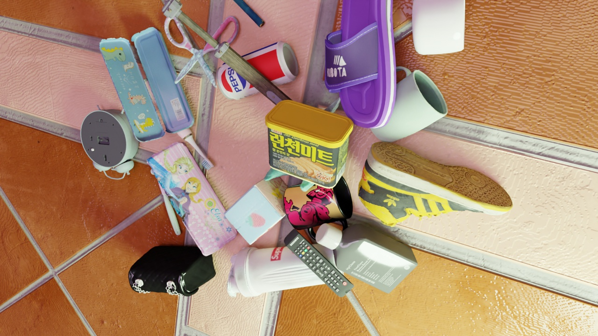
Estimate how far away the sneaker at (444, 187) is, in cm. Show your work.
Edges: (364, 164), (508, 211)
Real size parallel to the image plane ≈ 24.6 cm
Size in pixels = √((508 - 364)² + (211 - 164)²) = 151 px
Focal length ≈ 430 px
Distance = focal length · real size / size in pixels = 430 · 24.6 / 151 = 70.1 cm
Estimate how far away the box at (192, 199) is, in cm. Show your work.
Edges: (163, 150), (222, 247)
Real size parallel to the image plane ≈ 23.5 cm
Size in pixels = √((222 - 163)² + (247 - 150)²) = 114 px
Distance = focal length · real size / size in pixels = 430 · 23.5 / 114 = 88.6 cm
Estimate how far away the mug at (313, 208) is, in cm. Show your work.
Edges: (283, 204), (352, 204)
Real size parallel to the image plane ≈ 12.3 cm
Size in pixels = 352 - 283 = 69 px
Distance = focal length · real size / size in pixels = 430 · 12.3 / 69 = 76.7 cm
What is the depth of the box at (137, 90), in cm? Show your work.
Edges: (120, 37), (158, 138)
Real size parallel to the image plane ≈ 20.8 cm
Size in pixels = √((158 - 120)² + (138 - 37)²) = 108 px
Distance = focal length · real size / size in pixels = 430 · 20.8 / 108 = 82.8 cm
